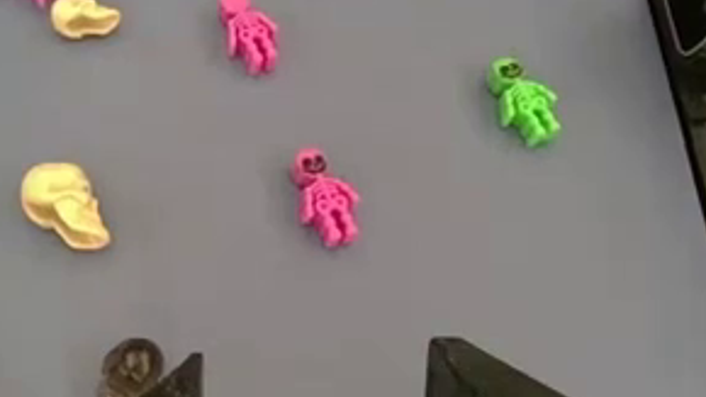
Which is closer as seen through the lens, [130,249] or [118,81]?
[130,249]

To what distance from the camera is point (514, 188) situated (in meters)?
0.297

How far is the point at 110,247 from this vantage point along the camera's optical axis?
0.832 ft

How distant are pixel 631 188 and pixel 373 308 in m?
0.111

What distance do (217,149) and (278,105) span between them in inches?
1.16

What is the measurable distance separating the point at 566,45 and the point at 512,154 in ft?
0.195

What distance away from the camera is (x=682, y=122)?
330 mm

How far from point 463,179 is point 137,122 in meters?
0.119

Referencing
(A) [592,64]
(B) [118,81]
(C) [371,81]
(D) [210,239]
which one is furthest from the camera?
(A) [592,64]

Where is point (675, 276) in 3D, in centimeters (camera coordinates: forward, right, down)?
(29.5, 11.1, 2.8)

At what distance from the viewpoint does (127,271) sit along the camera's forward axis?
0.823 feet

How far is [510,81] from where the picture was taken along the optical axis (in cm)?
30.5

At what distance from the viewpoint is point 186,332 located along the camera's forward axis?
24.6 cm

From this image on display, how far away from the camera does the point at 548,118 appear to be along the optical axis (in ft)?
0.992

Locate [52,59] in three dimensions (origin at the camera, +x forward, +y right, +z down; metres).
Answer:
(0.281, -0.111, -0.052)

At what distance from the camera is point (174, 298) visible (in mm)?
251

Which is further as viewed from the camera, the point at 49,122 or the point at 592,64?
the point at 592,64

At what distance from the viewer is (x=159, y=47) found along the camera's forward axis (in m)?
0.293

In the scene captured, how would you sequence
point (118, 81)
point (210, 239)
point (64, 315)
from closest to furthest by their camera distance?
point (64, 315), point (210, 239), point (118, 81)

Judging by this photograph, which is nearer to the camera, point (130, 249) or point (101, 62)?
point (130, 249)

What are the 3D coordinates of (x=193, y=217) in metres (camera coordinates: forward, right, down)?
(0.265, -0.055, 0.007)

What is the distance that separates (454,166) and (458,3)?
7.6 cm

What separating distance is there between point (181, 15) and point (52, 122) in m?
0.067
